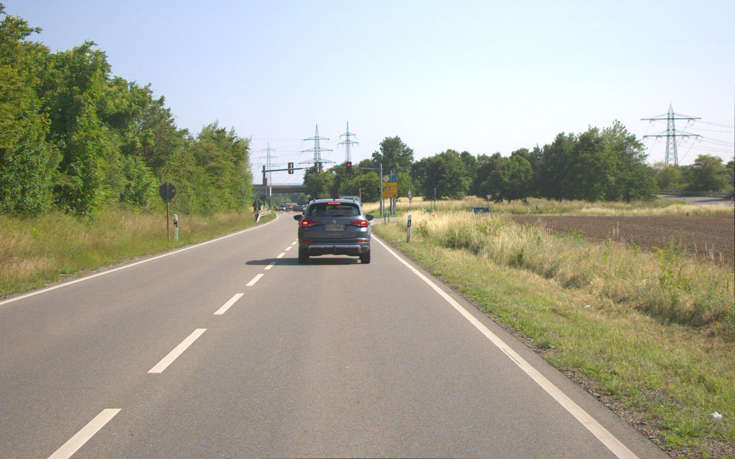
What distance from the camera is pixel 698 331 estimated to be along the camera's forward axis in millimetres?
15526

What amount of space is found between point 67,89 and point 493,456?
43864 mm

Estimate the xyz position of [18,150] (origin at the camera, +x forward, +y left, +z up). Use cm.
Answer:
(3962, 1047, 222)

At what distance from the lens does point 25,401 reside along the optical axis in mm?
9897

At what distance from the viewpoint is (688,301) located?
55.9 ft

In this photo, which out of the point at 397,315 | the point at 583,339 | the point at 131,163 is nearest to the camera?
the point at 583,339

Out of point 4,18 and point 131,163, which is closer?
point 4,18

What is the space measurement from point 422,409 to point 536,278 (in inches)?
648

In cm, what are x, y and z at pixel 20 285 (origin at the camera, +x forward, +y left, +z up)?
(2313, 607, -106)

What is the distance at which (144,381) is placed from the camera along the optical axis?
36.4ft

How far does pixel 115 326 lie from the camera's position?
51.6 feet

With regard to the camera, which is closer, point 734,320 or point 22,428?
point 22,428

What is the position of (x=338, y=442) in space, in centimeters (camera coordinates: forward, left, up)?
(825, 17, -136)

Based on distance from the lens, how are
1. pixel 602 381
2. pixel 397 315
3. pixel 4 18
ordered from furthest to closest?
pixel 4 18 → pixel 397 315 → pixel 602 381

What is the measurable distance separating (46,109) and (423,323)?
2831 cm

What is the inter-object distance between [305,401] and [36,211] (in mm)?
32603

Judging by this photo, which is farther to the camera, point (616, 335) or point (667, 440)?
point (616, 335)

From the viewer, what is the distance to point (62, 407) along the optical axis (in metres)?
9.58

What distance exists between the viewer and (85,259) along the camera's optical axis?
100 ft

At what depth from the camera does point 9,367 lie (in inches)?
465

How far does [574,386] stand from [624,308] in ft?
27.5

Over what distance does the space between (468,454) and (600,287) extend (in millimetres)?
15100

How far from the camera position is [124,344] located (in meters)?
13.8
